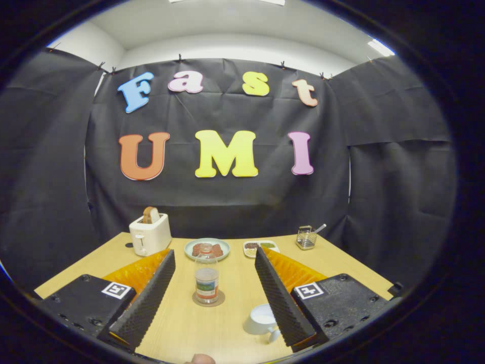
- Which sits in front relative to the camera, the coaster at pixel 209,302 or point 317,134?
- the coaster at pixel 209,302
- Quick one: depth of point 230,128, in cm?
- 92.9 centimetres
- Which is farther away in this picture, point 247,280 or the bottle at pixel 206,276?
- point 247,280
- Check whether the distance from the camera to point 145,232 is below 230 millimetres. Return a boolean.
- false
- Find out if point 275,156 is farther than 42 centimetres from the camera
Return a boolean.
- true
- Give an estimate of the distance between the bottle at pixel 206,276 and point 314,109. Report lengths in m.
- 1.265 metres
